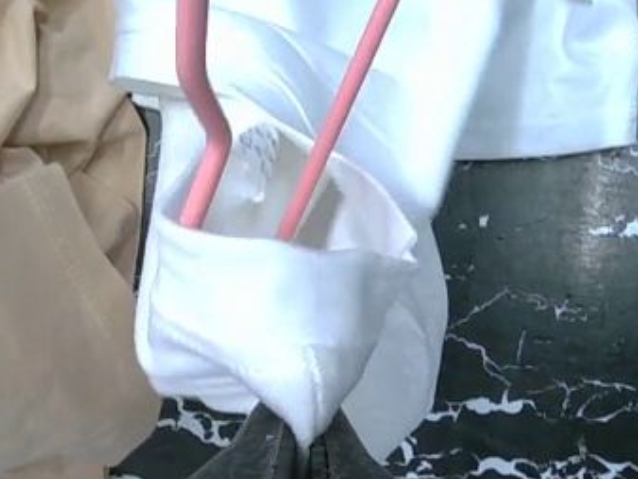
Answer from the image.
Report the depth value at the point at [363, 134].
~23.2 cm
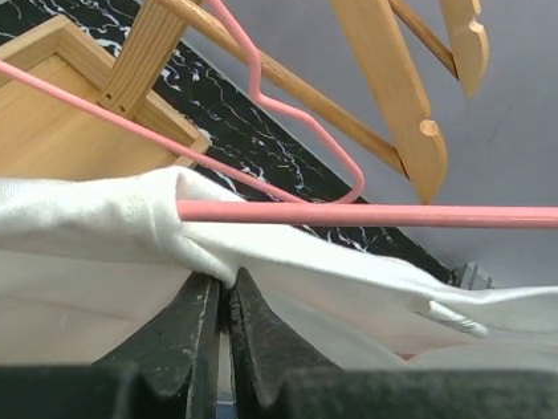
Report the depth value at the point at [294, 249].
~14.2 cm
